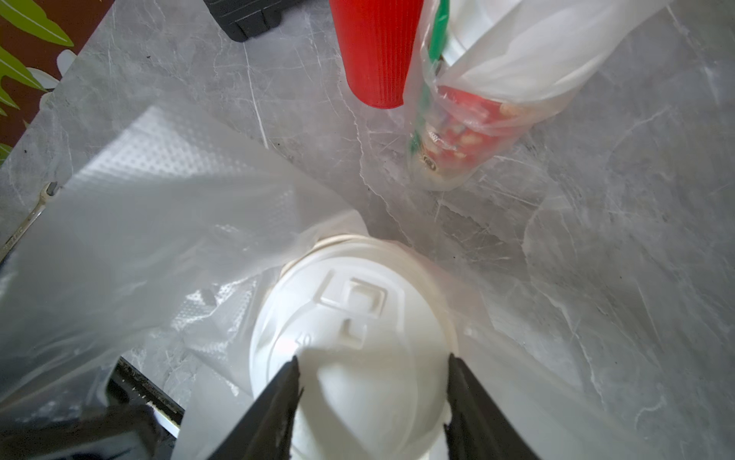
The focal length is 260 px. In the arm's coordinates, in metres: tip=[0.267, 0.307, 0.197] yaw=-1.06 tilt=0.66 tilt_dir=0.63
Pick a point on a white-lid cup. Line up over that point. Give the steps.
White-lid cup: pixel (350, 315)
Going straight down, the gripper lands at: (367, 376)
Offset right in the picture ≈ -0.005 m
Offset up in the picture ≈ 0.021 m
Picture right, in the arm's axes = (cos(yaw), sin(yaw)) = (cos(-1.06), sin(-1.06)) = (0.489, -0.872)
Picture up, in the arm's axes = (-sin(yaw), cos(yaw)) = (0.872, 0.489)
Move = offset right × picture right + offset up × picture up = -0.005 × (0.489, -0.872) + 0.021 × (0.872, 0.489) = (0.016, 0.015) m
Target = tip + move = (0.267, 0.307) + (0.016, 0.015) = (0.283, 0.322) m
Distance to move = √(0.016² + 0.015²) = 0.022 m
Lined up before moving (within 0.02 m)? 0.022 ≥ 0.02, so no
